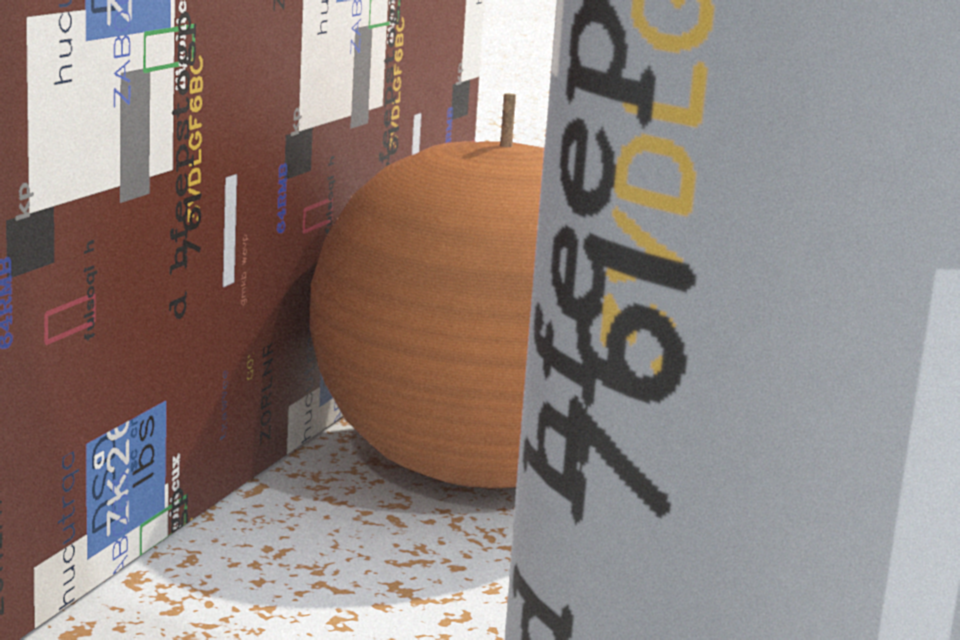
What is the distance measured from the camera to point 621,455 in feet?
0.476

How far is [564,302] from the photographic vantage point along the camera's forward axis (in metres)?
0.150

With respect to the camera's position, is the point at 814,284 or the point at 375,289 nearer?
the point at 814,284

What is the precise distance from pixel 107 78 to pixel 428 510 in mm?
107

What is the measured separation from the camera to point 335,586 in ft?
0.894

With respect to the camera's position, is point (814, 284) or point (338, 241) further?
point (338, 241)

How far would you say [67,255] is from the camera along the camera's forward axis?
0.791 ft

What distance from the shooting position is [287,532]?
0.958ft

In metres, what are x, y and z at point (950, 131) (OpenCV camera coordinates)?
(0.037, -0.015, 0.127)

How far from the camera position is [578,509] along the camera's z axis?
0.151 meters

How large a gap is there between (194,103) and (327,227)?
0.062 meters

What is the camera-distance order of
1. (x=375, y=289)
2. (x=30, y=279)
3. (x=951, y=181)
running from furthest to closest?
(x=375, y=289) > (x=30, y=279) > (x=951, y=181)

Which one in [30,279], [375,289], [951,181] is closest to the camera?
[951,181]

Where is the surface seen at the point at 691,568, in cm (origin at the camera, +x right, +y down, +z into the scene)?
(1.9, 2.2, 14.3)

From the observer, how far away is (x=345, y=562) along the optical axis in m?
0.282

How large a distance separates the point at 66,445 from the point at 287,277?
0.074 metres

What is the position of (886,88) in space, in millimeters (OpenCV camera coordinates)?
(32, -18, 126)

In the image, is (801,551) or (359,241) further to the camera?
(359,241)

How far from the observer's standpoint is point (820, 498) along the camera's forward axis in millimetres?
137

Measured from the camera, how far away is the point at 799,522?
0.138 meters

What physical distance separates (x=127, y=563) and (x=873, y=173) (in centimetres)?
18.0

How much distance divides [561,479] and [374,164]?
19.8 centimetres
